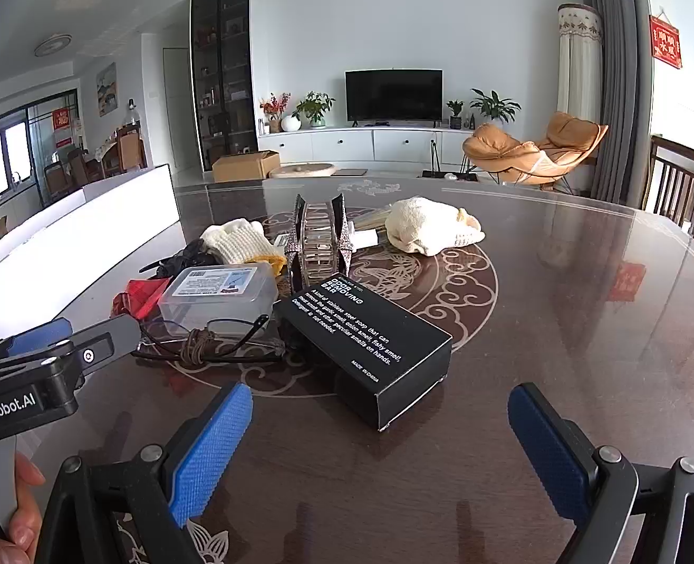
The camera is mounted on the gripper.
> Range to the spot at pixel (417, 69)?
236.1 centimeters
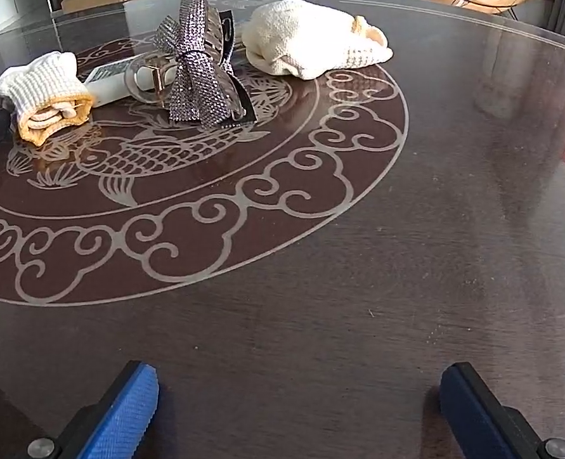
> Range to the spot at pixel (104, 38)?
37.3 centimeters
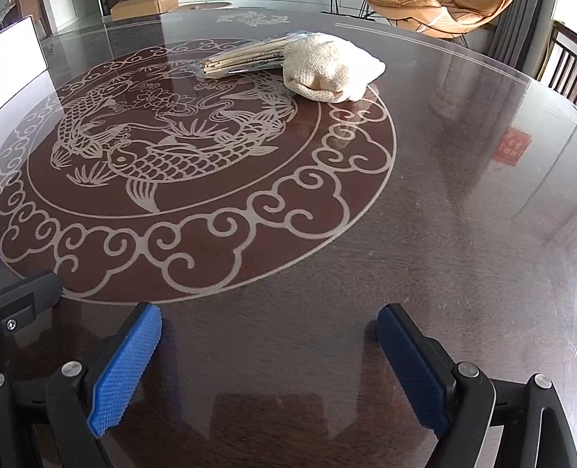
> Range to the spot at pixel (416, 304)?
12.3 centimeters
